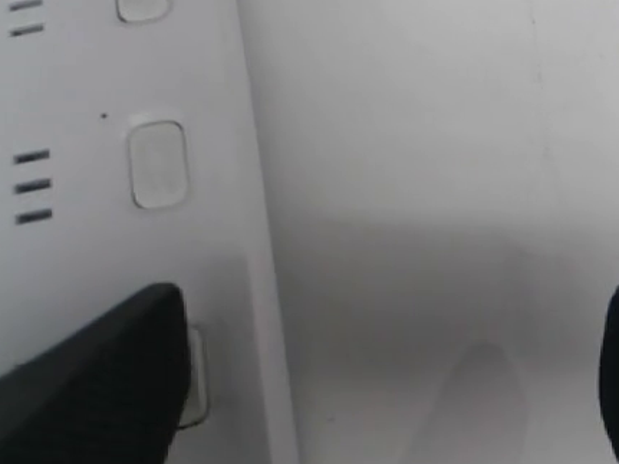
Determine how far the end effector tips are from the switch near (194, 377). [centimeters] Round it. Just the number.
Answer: 3
